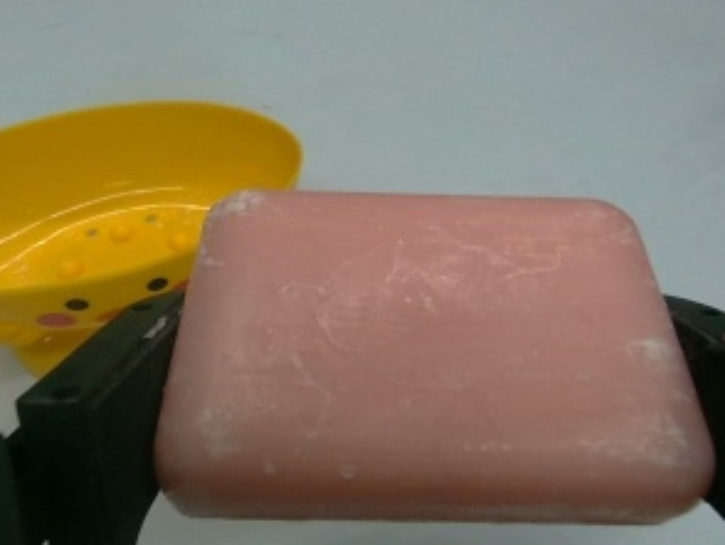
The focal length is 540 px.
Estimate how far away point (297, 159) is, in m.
0.173
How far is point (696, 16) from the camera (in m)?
0.361
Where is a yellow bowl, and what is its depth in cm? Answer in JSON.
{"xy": [33, 230], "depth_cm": 18.2}
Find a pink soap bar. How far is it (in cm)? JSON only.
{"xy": [430, 373], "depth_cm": 7.3}
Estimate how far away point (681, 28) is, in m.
0.351
